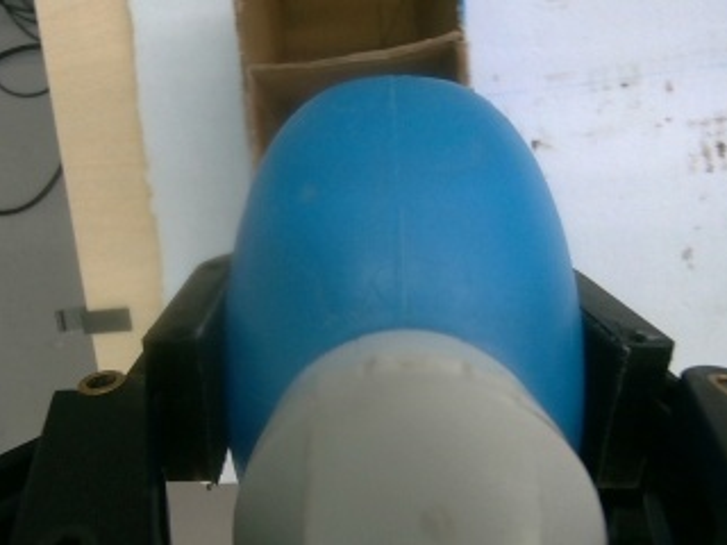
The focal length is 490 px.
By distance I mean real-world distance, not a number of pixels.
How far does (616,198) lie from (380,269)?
371 millimetres

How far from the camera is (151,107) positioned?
1.274 ft

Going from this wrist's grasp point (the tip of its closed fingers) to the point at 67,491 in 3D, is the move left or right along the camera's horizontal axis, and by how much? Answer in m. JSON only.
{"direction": "left", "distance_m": 0.035}

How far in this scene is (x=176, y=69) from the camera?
382mm

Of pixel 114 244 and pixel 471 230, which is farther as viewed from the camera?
pixel 114 244

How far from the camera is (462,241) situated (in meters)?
0.075

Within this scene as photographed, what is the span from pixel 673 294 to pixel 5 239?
124.9 cm

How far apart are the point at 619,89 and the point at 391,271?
38.1 centimetres

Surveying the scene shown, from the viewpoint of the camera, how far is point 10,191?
41.33 inches

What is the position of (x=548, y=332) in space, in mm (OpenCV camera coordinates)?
(29, 9, 78)

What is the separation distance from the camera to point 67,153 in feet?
1.330

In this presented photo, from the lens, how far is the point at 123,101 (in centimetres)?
39.6

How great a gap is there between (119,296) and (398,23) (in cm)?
32.1

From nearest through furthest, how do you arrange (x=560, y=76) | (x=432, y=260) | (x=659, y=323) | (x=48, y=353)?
(x=432, y=260) < (x=560, y=76) < (x=659, y=323) < (x=48, y=353)

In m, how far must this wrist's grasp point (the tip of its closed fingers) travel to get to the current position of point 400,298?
0.043

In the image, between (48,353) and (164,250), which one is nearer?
(164,250)

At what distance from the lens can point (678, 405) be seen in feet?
0.243

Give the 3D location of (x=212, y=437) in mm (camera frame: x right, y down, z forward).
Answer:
(-24, 26, 78)

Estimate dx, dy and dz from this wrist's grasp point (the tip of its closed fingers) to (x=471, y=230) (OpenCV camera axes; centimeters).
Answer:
(1.4, -1.4, -3.7)

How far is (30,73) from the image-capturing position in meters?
1.017

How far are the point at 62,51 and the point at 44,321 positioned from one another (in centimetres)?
90.1

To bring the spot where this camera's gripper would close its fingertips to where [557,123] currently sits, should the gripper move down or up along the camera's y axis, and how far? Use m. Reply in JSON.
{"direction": "up", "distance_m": 0.120}

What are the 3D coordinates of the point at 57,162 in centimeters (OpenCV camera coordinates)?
(-67.3, -24.3, 104.1)

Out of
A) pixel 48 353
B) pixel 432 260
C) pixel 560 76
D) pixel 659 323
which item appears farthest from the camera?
pixel 48 353

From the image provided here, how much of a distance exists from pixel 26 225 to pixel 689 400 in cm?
128.0

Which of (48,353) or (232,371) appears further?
(48,353)

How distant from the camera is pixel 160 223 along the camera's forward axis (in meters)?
0.403
